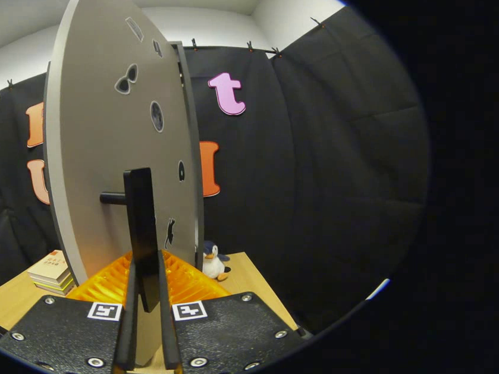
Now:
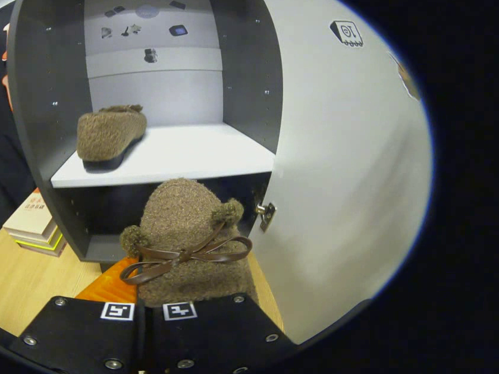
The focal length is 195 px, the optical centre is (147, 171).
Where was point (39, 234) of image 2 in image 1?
[54, 279]
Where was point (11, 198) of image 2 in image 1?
[27, 257]
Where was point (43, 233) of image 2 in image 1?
[57, 279]
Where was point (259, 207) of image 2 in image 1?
hidden
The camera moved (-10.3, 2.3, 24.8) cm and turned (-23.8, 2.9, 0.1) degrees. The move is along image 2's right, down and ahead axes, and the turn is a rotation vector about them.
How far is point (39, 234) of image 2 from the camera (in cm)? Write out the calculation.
In image 1: (54, 279)
Lens distortion: too large to triangulate
Depth by eye ≈ 39.4 cm
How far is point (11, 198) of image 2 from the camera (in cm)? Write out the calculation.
In image 1: (27, 257)
Lens distortion: too large to triangulate
Depth by eye ≈ 79.4 cm
